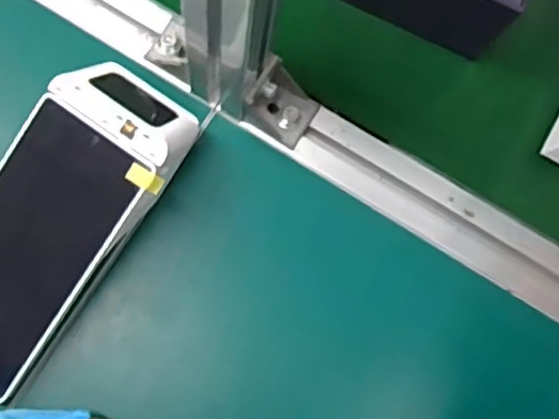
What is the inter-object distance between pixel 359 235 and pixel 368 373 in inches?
3.39

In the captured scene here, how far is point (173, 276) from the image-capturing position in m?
0.43

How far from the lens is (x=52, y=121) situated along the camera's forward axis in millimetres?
389

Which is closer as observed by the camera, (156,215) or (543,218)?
(156,215)

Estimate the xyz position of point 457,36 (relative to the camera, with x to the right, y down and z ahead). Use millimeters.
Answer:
(119, -116, 479)

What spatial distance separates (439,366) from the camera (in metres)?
0.45

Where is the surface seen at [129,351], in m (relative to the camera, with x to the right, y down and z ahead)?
(-0.092, 0.087, 0.421)

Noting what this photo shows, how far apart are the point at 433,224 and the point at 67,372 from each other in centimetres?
24.3

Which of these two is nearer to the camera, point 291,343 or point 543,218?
point 291,343

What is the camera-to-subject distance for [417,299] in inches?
17.66

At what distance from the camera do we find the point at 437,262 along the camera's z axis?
45.0 centimetres

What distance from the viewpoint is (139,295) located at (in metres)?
0.42

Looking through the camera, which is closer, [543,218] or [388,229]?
[388,229]

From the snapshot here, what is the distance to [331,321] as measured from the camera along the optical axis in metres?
0.45

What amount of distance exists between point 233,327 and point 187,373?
40mm

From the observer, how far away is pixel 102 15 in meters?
0.48

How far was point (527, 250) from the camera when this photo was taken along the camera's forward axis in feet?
1.49

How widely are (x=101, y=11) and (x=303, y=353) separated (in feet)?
0.89

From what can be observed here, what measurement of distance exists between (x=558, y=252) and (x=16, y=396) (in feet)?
1.13

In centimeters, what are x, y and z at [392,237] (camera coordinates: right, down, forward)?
(7.1, 1.8, 44.8)

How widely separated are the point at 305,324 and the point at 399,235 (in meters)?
0.08
